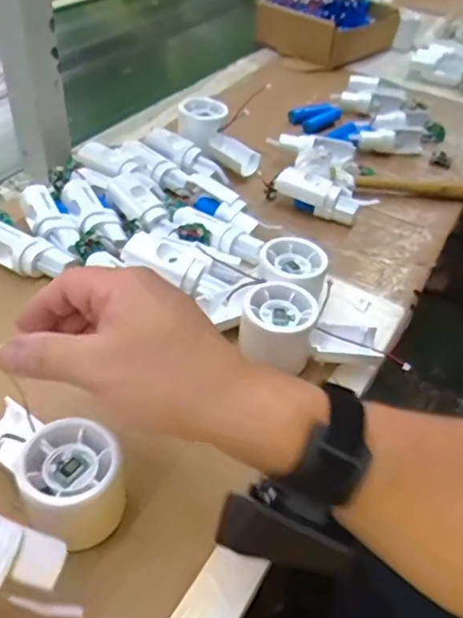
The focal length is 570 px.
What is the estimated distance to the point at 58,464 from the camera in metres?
0.34

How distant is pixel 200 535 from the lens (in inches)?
13.98

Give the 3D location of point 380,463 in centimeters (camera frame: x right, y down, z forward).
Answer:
(7.5, 7.8, 28.3)

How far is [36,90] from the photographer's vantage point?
0.57 m

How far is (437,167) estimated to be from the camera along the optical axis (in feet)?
2.43

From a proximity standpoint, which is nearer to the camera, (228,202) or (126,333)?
(126,333)

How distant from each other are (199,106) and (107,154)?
0.14m

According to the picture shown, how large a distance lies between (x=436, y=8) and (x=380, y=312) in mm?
1274

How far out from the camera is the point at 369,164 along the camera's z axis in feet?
2.39

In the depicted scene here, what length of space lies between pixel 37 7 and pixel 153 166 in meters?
0.18

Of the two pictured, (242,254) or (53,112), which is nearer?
(242,254)

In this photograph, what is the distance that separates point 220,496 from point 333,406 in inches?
4.67

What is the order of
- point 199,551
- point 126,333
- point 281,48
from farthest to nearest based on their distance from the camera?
point 281,48, point 199,551, point 126,333

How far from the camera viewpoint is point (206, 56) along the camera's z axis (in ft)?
6.08

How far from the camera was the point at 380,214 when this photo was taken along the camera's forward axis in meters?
0.65

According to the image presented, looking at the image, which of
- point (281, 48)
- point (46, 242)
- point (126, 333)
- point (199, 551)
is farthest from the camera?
point (281, 48)

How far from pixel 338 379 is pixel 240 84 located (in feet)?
1.89

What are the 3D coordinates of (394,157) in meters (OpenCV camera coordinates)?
(0.215, -0.200, 0.746)

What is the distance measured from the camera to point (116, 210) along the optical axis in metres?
0.56

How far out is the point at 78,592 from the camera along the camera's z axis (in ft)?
1.07

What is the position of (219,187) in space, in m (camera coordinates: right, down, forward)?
(-0.012, -0.125, 0.584)

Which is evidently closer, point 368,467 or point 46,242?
point 368,467

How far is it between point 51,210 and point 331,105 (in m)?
0.46
